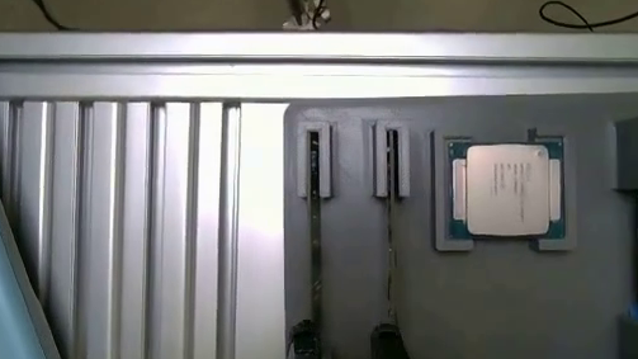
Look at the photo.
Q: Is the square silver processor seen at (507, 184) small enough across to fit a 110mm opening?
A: Yep.
